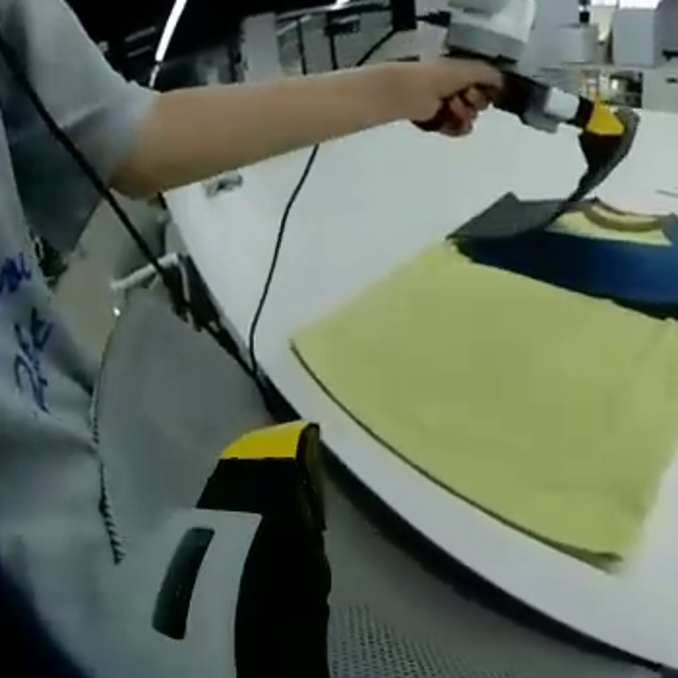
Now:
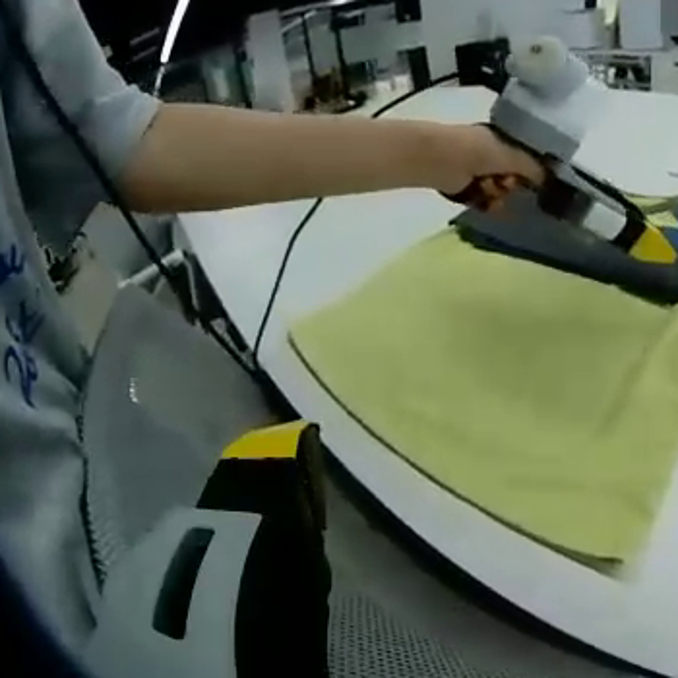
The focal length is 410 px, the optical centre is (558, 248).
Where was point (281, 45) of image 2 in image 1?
[276, 49]
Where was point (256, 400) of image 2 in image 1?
[255, 403]
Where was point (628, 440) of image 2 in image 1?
[620, 445]
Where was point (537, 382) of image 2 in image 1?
[533, 390]
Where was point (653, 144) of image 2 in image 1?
[645, 161]
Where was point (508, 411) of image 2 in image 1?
[506, 417]
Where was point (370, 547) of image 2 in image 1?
[372, 546]
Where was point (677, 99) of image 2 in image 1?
[667, 116]
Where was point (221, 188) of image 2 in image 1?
moved
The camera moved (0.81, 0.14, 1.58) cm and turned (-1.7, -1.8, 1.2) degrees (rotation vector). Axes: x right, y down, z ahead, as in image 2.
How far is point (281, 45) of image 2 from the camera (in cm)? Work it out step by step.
Match in image 1: (276, 49)
Lens distortion: too large to triangulate
Estimated depth ≈ 477.2 cm
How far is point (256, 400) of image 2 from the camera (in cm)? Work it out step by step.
Match in image 1: (255, 403)
Lens distortion: too large to triangulate
Estimated depth ≈ 29.6 cm
